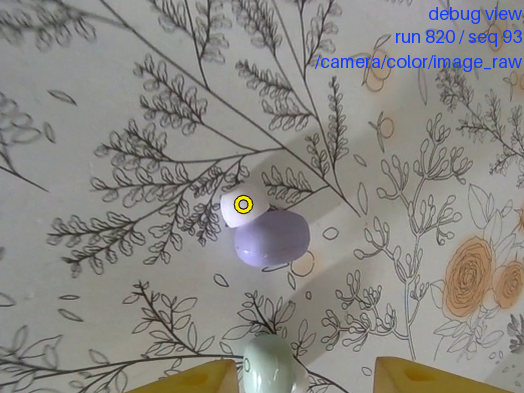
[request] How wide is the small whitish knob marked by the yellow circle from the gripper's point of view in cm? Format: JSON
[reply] {"estimate_cm": 1.2}
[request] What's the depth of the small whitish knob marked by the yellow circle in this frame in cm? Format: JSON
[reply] {"estimate_cm": 9.9}
